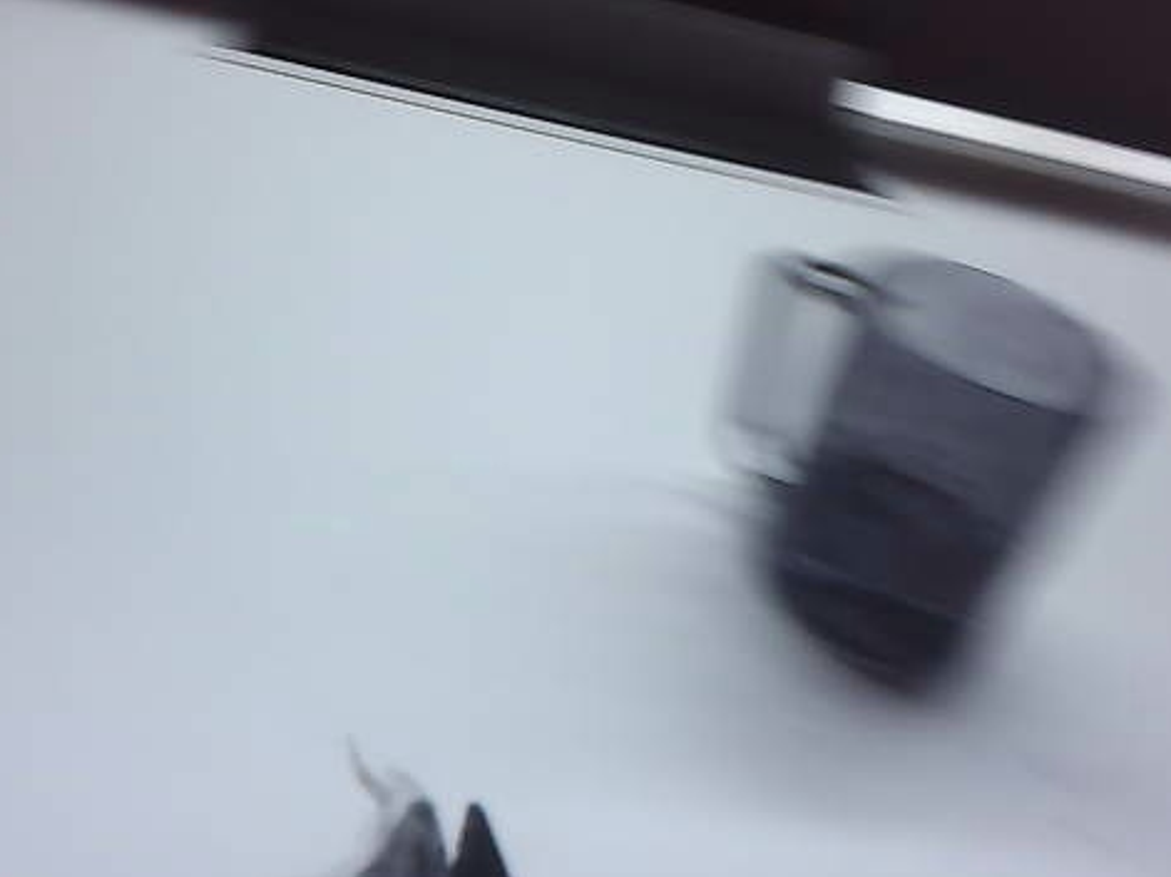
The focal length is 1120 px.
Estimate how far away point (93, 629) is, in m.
0.271
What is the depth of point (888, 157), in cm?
71.0
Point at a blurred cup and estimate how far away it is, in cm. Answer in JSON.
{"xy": [923, 458], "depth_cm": 28.5}
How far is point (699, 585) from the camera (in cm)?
33.8
